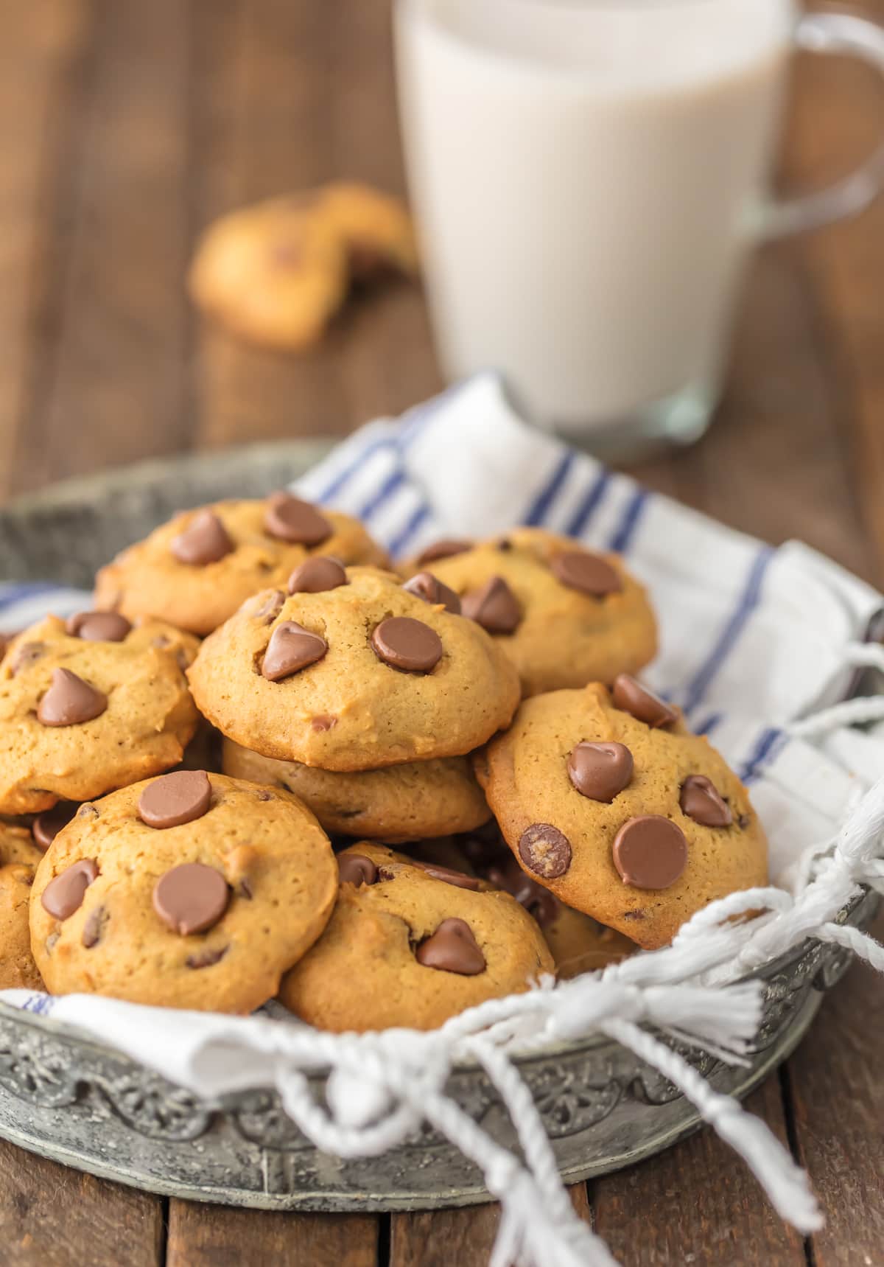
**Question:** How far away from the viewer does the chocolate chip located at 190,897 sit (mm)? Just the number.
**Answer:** 395

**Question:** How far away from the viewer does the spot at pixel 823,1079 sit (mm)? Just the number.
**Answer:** 459

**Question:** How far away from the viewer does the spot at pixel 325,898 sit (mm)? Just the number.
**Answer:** 402

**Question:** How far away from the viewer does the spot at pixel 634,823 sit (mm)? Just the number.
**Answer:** 421

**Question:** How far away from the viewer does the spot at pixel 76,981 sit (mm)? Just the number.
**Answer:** 393

